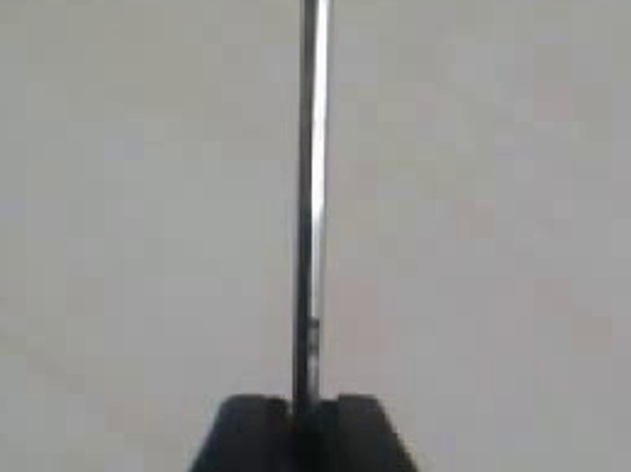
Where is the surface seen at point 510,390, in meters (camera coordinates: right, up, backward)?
(0.052, -0.041, -0.327)

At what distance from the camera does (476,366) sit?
1.075 ft

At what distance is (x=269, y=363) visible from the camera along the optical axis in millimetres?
328

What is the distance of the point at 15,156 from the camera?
0.33m

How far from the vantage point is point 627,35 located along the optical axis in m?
0.34

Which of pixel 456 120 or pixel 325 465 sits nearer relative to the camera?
pixel 325 465

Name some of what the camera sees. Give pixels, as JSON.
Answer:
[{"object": "skewer", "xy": [315, 3]}]

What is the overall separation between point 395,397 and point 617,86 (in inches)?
4.21

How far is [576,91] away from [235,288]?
0.11m

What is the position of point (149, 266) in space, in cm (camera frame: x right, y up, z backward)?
(-4.6, -0.8, -33.0)

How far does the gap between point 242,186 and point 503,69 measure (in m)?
0.08

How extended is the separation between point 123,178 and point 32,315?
4.4cm

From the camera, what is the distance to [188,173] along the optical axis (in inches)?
13.12

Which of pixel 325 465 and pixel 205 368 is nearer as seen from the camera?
pixel 325 465

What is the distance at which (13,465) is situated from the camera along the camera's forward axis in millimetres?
324

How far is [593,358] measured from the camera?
1.077 feet

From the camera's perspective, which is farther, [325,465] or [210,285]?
[210,285]

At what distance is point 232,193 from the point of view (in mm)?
333
